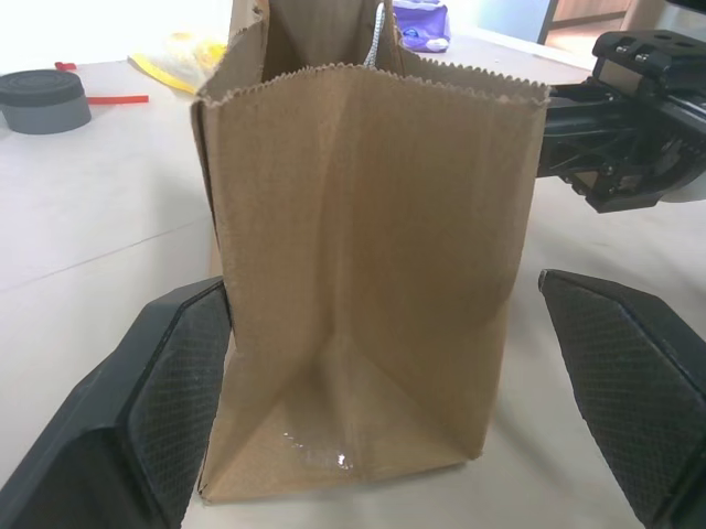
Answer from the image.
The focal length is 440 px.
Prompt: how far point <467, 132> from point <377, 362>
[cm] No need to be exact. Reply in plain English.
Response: The Euclidean distance from point <467, 132> to point <377, 362> measures 8 centimeters.

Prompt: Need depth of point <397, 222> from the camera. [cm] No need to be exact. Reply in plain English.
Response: The photo places point <397, 222> at a depth of 10 centimeters.

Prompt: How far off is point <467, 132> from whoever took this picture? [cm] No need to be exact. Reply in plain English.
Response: In camera coordinates, point <467, 132> has a depth of 9 centimeters.

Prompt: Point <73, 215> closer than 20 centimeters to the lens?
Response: no

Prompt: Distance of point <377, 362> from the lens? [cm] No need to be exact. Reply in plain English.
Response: The depth of point <377, 362> is 14 centimeters.

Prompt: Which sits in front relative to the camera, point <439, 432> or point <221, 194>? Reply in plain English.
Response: In the depth comparison of point <439, 432> and point <221, 194>, the closer one is point <221, 194>.

